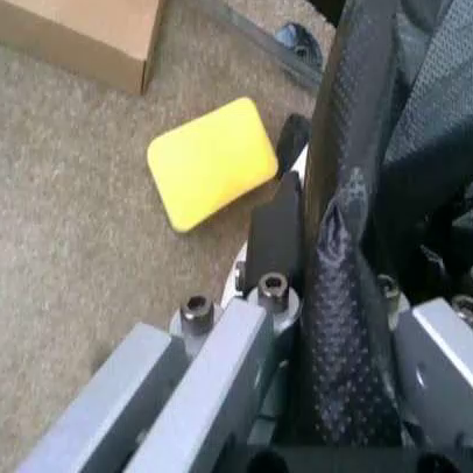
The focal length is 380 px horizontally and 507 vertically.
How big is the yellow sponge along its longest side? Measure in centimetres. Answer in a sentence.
The actual length of the yellow sponge is close to 11.5 centimetres.
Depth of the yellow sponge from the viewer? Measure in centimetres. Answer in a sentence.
From the look of it, the yellow sponge is 35.7 centimetres from the camera.
